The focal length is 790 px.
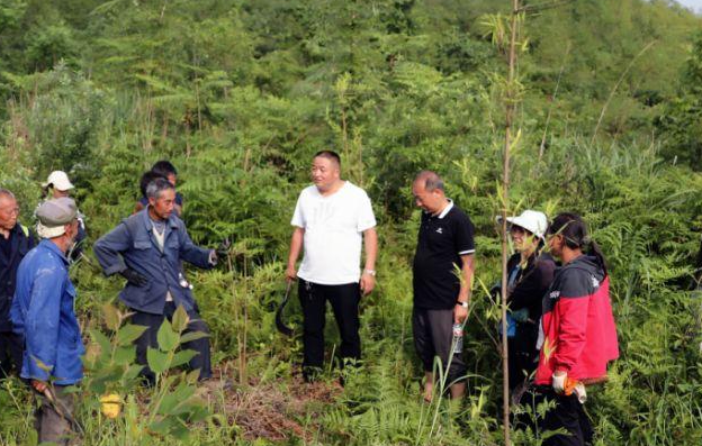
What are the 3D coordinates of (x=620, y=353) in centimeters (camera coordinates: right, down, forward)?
(171, 83, 507)

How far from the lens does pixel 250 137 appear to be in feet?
27.8

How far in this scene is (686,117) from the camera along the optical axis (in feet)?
30.0

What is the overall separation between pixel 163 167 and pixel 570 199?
337 cm

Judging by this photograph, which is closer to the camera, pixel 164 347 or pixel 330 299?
pixel 164 347

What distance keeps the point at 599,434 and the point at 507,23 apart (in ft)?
9.45

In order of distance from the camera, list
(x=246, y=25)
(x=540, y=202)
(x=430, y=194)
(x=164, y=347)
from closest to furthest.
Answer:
(x=164, y=347), (x=430, y=194), (x=540, y=202), (x=246, y=25)

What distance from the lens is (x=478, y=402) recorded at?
5.07m

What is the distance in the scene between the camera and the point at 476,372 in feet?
18.5

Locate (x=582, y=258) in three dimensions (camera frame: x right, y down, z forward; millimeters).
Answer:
(1243, 193, 4291)

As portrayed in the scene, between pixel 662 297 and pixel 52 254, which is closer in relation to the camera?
pixel 52 254

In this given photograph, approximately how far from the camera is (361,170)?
7.76 meters

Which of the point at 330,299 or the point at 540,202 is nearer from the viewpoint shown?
the point at 330,299

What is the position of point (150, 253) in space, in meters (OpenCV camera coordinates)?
(-1.35, 0.20, 5.31)

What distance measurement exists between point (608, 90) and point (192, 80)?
8.53 metres

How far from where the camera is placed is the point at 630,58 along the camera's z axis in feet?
60.8

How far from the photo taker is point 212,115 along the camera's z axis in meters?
10.6

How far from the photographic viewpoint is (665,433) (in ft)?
14.9

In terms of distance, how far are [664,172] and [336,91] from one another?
3301mm

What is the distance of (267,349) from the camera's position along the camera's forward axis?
19.7 ft

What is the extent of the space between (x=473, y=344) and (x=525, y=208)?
4.42ft

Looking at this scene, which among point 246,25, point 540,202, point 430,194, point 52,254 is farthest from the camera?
point 246,25

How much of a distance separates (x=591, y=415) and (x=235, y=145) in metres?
4.91
